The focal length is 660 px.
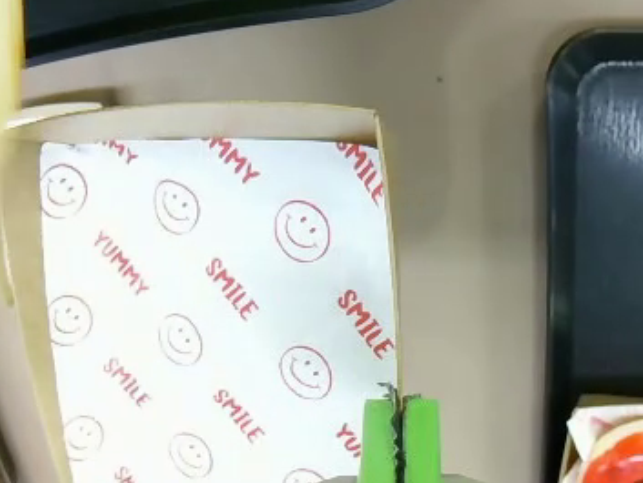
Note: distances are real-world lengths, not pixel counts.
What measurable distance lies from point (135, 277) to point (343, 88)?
23.0cm

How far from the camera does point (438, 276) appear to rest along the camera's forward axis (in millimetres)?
409

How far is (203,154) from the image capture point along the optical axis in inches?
6.83

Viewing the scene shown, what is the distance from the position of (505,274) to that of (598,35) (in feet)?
0.51

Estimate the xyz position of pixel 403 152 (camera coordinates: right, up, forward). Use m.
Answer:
(0.048, 0.053, 0.389)

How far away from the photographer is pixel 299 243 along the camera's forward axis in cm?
16.9

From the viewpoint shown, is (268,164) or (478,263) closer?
(268,164)

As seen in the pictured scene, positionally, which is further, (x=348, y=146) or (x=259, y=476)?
(x=259, y=476)

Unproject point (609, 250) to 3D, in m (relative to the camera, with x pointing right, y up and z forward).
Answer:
(0.172, -0.005, 0.369)

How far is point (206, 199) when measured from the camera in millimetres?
176

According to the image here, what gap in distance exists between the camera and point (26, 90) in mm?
446

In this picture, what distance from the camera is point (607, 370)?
393 mm

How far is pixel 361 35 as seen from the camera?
37.4 cm

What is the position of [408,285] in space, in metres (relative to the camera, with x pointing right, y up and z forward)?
(0.055, -0.028, 0.416)

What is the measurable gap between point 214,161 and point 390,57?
22.8 centimetres

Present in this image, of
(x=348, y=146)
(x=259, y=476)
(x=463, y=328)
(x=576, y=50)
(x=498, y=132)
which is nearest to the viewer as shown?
(x=348, y=146)

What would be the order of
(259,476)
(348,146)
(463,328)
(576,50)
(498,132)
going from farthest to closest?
(463,328), (498,132), (576,50), (259,476), (348,146)

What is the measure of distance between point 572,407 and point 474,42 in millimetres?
241

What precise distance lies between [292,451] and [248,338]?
36 mm

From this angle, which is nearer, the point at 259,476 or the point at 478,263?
the point at 259,476

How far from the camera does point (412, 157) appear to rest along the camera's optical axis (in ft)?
1.28

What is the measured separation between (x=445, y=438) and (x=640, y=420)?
0.456 feet

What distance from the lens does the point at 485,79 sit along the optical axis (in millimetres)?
363
